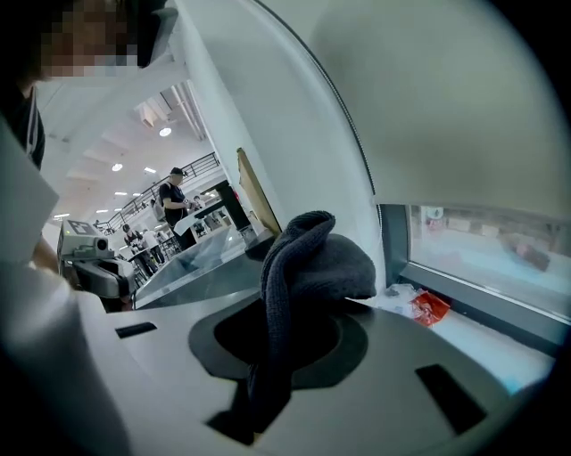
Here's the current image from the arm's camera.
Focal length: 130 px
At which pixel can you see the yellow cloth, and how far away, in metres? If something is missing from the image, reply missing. missing
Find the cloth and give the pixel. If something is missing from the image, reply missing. (309,264)
